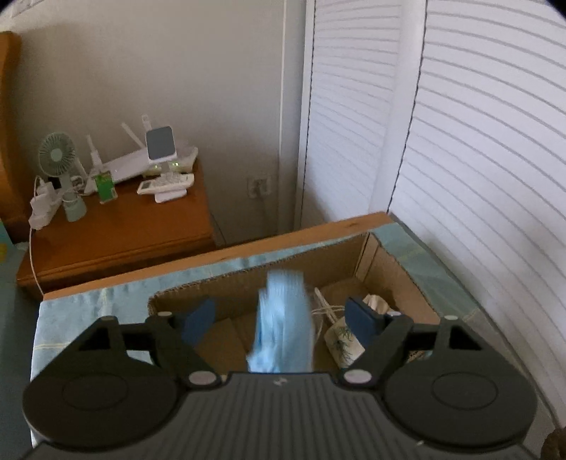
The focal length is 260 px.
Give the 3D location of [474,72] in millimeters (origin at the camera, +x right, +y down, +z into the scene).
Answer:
(240, -204, 208)

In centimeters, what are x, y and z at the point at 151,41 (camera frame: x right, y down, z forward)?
(-34.5, -53.1, 50.2)

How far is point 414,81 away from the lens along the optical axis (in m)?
0.302

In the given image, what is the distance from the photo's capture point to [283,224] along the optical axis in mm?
1042

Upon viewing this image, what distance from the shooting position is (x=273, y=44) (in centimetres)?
62.5

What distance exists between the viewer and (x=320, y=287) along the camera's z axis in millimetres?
287

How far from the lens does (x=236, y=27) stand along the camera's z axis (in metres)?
0.558

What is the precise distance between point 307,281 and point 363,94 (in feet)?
1.406

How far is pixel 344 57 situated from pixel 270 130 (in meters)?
0.370

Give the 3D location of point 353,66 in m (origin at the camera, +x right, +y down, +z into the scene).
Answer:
(0.162, -0.374, 0.471)

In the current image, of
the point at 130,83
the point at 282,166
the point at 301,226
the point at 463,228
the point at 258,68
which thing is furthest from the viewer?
the point at 301,226

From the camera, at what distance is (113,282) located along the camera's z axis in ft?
0.964

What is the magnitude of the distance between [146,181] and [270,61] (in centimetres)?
49.6

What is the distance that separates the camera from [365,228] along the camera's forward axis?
386 millimetres

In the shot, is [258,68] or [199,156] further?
[199,156]

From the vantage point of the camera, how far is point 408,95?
323 mm

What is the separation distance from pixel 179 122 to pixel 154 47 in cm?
24.8

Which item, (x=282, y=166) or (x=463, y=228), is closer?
(x=463, y=228)

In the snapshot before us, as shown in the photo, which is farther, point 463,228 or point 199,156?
point 199,156

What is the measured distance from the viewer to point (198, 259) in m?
0.335

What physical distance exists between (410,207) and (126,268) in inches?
20.13

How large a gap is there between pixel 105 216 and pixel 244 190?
51.2 cm

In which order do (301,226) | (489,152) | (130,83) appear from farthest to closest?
1. (301,226)
2. (130,83)
3. (489,152)
